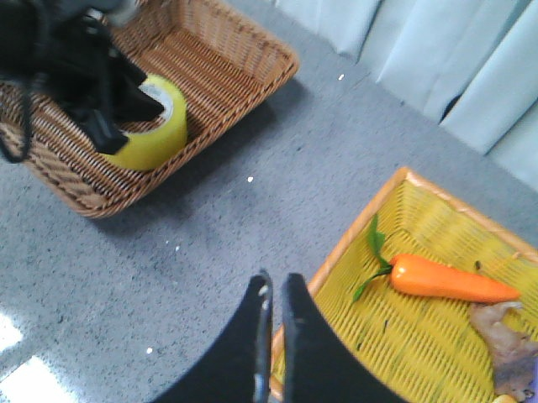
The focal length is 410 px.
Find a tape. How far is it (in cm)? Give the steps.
Pixel: (148, 149)
Edge pixels: (133, 169), (178, 88)
Size in pixels = √((178 − 133)² + (169 − 88)²) = 93 px
True size ≈ 11.0 cm
Distance from the camera = focal length × true size / size in pixels = 410 × 11.0 / 93 = 48.5 cm
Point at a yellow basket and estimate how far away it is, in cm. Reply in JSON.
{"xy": [419, 343], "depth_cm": 42.9}
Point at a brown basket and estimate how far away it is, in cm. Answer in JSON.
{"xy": [227, 63], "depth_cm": 60.6}
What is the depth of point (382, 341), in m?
0.426
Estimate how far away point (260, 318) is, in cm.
8.7
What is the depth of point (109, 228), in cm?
46.3
